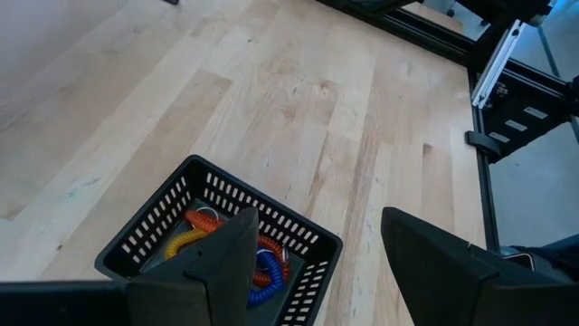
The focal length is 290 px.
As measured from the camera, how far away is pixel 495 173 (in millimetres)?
435

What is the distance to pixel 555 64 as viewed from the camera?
2.667 m

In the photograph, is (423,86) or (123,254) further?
(423,86)

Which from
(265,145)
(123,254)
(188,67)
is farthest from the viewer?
(188,67)

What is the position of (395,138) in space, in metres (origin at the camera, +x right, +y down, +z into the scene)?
(0.147, -0.040, 0.415)

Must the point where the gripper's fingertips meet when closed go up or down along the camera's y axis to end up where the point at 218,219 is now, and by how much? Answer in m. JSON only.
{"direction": "down", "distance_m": 0.033}

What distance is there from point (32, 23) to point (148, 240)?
1.063ft

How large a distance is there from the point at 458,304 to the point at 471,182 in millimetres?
407

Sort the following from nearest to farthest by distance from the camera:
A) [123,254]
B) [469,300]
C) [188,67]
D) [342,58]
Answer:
[469,300] < [123,254] < [188,67] < [342,58]

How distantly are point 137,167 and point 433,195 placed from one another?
13.87 inches

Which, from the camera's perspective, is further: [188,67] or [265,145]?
[188,67]

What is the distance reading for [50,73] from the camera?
323 millimetres

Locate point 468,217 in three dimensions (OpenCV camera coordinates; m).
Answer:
(0.226, 0.066, 0.374)

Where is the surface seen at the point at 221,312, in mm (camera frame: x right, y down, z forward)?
(-17, 34, 68)

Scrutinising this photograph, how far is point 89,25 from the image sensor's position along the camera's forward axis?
1.227ft

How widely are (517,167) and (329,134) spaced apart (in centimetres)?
197.3

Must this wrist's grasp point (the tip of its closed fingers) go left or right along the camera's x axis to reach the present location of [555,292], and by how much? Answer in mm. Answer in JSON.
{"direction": "right", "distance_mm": 29}

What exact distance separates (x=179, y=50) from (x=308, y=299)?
1.143 feet

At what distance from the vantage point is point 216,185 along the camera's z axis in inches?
10.50

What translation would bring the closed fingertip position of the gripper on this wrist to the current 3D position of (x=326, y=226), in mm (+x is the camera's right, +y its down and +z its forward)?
(27, 46, 205)

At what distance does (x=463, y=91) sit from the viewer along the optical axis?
525mm

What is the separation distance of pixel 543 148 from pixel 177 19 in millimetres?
2463

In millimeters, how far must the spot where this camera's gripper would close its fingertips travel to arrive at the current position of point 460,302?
54

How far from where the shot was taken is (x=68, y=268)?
23.4 cm

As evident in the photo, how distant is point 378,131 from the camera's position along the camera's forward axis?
413 millimetres

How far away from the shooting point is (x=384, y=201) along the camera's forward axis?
353 millimetres

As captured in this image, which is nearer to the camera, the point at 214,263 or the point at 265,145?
the point at 214,263
